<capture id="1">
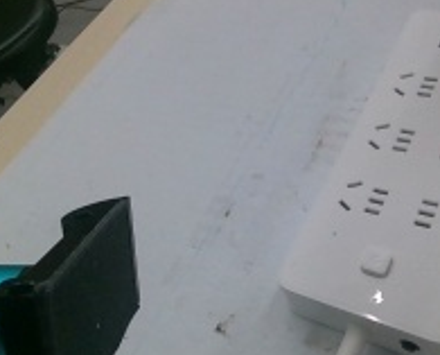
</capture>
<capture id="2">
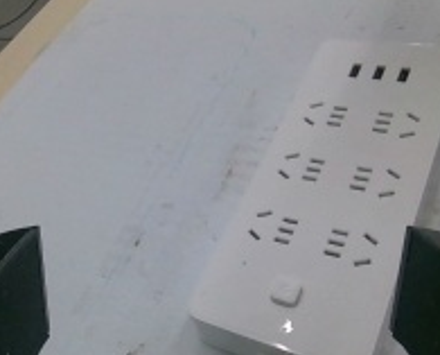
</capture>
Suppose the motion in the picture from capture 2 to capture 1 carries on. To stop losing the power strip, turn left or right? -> Right.
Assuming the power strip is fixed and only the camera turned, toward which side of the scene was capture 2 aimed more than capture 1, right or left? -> Right.
